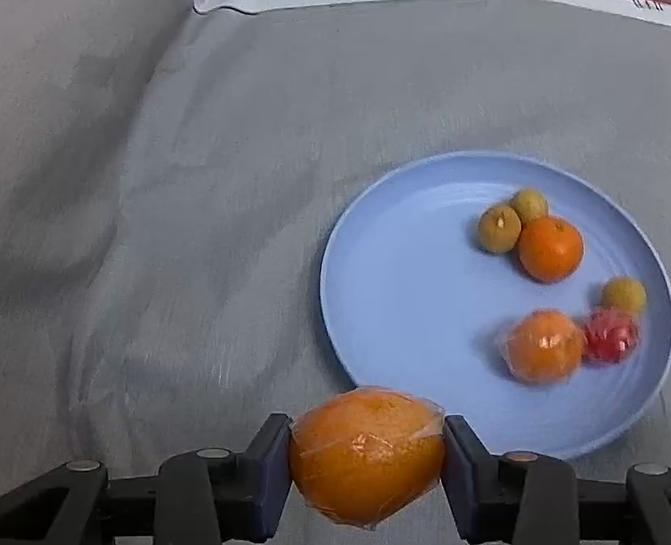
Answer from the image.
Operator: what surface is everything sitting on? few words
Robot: Wrinkled grey cloth
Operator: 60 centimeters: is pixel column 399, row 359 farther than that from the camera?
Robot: No.
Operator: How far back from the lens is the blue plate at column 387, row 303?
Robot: 33.1 centimeters.
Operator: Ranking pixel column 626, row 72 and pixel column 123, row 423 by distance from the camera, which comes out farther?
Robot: Pixel column 626, row 72.
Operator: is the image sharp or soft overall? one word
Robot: Soft
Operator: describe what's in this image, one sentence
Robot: A gripper holds a plastic-wrapped orange fruit beside a round plate with several small fruits on it, including orange, yellowish and red ones.
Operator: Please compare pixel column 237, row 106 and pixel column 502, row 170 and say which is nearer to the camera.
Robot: Pixel column 502, row 170.
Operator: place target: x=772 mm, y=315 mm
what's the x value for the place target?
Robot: 772 mm
